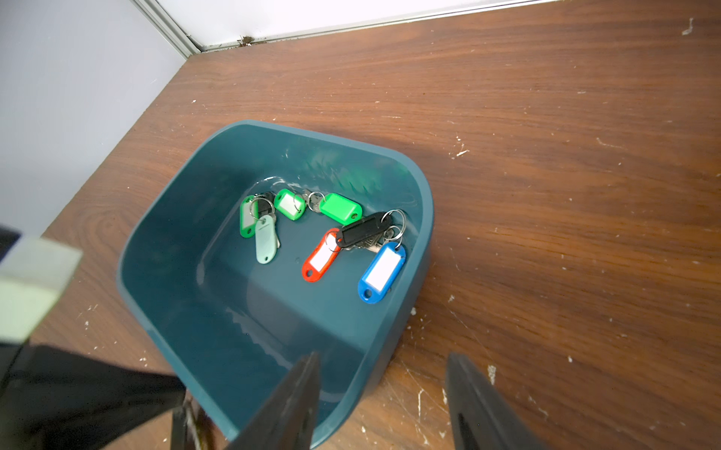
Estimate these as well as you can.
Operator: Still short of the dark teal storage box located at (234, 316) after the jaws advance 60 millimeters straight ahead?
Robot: Yes.
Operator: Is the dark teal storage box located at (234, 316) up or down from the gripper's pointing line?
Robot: Down.
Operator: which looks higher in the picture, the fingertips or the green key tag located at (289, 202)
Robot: The green key tag located at (289, 202).
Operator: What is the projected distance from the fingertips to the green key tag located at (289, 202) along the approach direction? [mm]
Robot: Around 177 millimeters.
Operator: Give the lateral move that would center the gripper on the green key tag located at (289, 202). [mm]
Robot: Left: 84 millimeters.
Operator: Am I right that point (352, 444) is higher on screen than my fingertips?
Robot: No.
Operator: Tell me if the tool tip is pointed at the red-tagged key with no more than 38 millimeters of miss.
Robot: No.
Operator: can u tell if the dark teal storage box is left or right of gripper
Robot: Left.
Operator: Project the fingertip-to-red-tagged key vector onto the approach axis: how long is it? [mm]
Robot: Around 120 millimeters.
